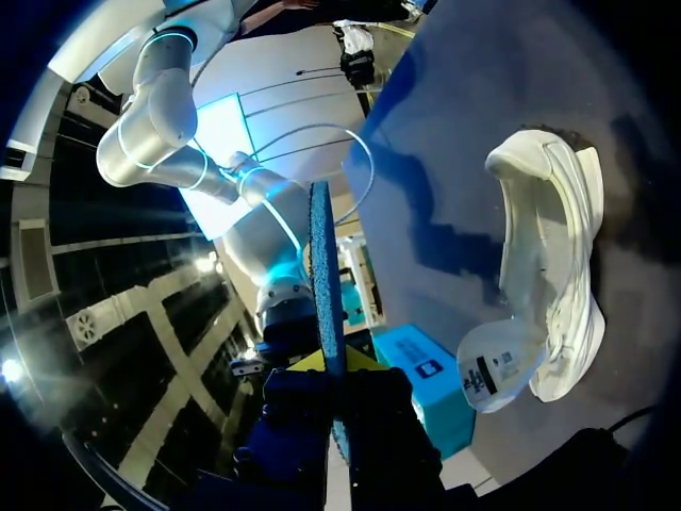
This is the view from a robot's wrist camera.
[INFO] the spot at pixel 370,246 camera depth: 92.6 cm
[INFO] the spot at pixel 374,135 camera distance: 53.3 cm
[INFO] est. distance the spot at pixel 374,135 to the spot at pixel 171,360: 480.4 cm
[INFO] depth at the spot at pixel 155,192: 371.6 cm
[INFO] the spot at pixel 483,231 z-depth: 28.3 cm
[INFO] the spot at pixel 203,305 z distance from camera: 461.9 cm
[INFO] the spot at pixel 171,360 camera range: 315.3 cm
